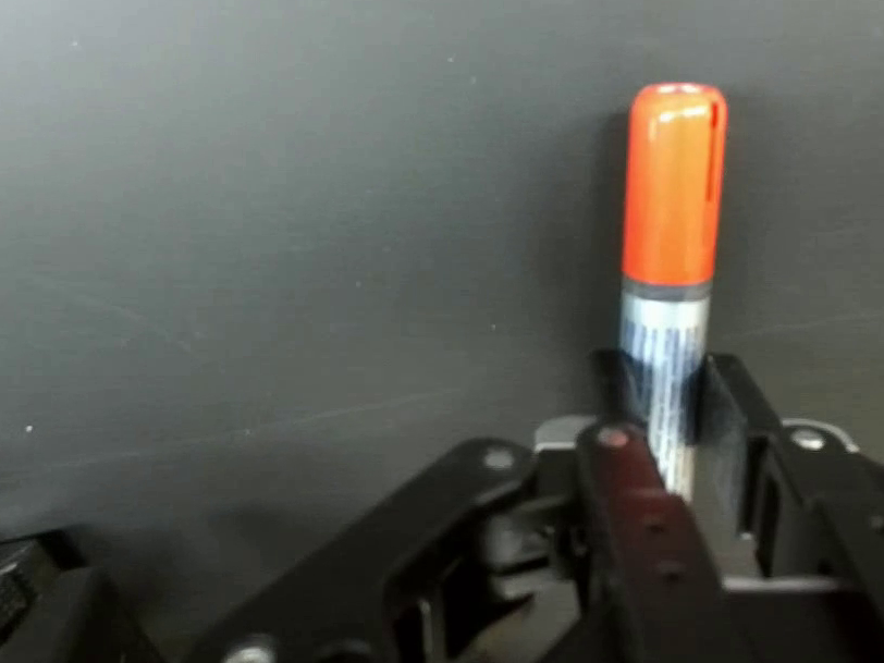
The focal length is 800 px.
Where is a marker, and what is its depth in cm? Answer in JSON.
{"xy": [678, 109], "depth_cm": 14.8}
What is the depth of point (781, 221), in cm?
17.9
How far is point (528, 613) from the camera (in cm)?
22.3
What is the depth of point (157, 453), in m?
0.198
